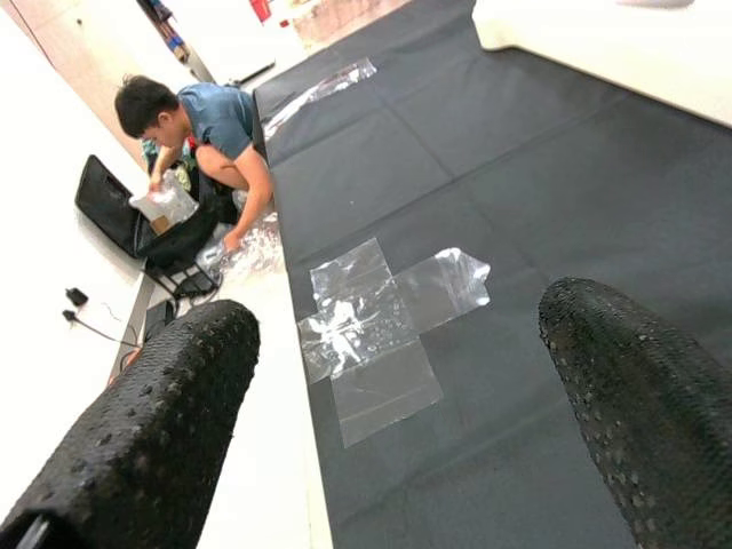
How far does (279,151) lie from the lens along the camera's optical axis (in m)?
0.52

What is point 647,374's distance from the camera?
0.07 metres

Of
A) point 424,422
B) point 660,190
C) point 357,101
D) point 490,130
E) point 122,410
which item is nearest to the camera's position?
point 122,410

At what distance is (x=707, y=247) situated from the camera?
21.3 centimetres

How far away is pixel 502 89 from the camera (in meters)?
0.41

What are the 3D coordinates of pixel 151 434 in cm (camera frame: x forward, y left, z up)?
(6.0, 2.9, -2.1)

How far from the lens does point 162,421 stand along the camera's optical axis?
0.06m

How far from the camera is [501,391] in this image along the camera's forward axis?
0.679ft

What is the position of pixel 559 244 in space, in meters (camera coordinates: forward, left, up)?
(0.251, -0.102, 0.015)

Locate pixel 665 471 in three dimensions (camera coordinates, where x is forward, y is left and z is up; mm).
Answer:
(65, -41, -28)

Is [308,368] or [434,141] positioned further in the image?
[434,141]

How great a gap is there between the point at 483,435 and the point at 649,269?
11.1 cm

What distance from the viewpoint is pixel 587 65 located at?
358 mm

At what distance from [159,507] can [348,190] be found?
0.35m

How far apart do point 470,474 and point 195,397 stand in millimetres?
149

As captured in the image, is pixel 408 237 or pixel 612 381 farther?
pixel 408 237

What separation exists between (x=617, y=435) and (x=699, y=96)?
27.9 cm

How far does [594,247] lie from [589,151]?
8.9cm

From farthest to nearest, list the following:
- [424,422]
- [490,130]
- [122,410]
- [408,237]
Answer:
[490,130] > [408,237] > [424,422] > [122,410]

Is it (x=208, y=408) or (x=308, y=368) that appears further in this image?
(x=308, y=368)

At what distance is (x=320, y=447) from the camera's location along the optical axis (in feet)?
0.75

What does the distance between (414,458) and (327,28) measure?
123.3cm

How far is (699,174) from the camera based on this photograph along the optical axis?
24.5cm
